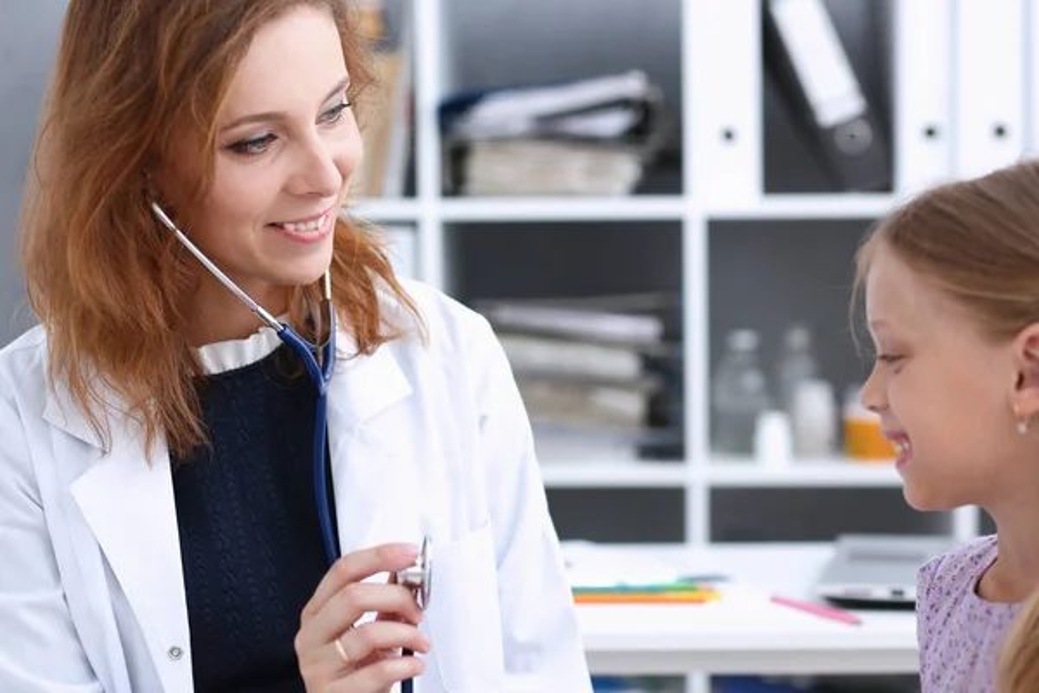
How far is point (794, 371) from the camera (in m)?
2.793
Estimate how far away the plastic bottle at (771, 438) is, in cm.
265.4
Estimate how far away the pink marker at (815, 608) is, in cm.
176.4
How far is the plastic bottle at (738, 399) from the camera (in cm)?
274.2
